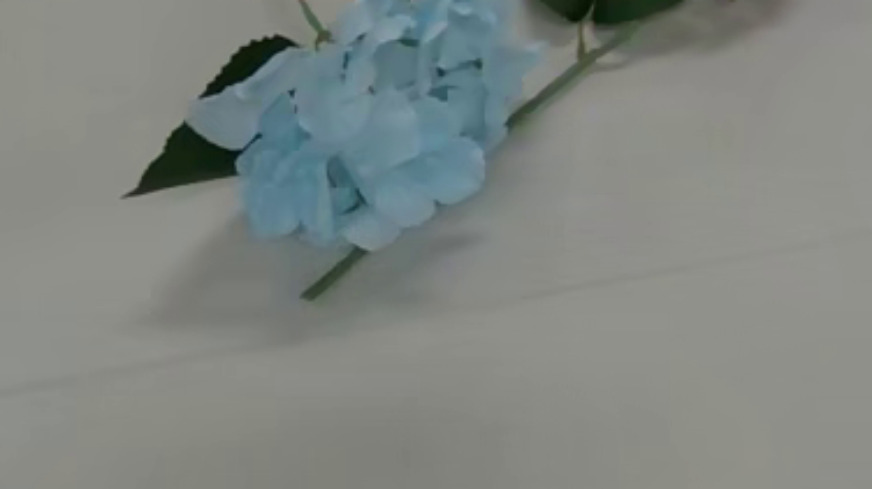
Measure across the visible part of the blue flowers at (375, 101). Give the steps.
Physical size ≈ 8.8 cm
Edge pixels: (334, 30), (439, 208)
Size in pixels = √((439 − 334)² + (208 − 30)²) = 207 px
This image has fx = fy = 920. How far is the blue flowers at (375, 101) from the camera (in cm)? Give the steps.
Distance = focal length × physical size ÷ size in pixels = 920 × 8.8 ÷ 207 = 39.1 cm
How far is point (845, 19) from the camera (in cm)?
48.1
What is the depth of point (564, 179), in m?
0.458
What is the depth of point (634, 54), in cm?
48.6
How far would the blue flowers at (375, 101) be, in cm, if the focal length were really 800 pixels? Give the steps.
Distance = focal length × physical size ÷ size in pixels = 800 × 8.8 ÷ 207 = 34.0 cm
